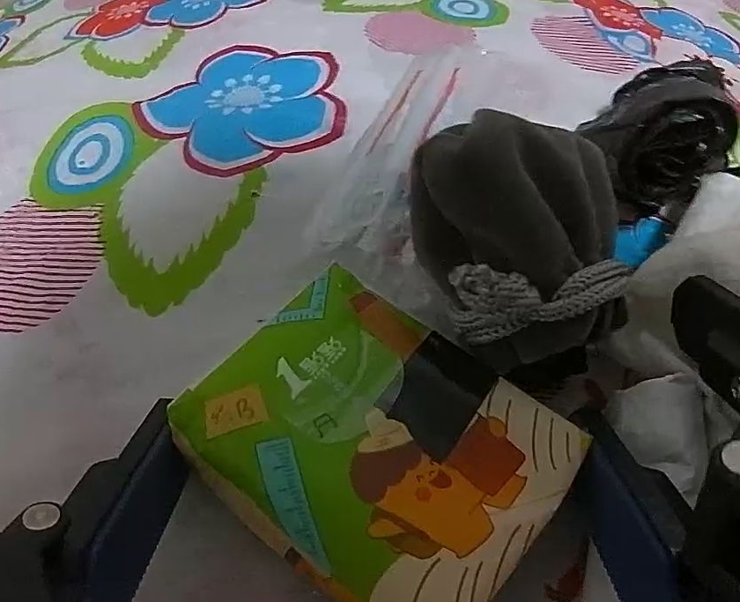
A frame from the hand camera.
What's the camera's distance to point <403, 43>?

~23.2 centimetres

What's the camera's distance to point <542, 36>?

~24.2 centimetres

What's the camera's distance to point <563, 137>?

~12.2 centimetres

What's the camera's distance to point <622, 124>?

~13.9 centimetres

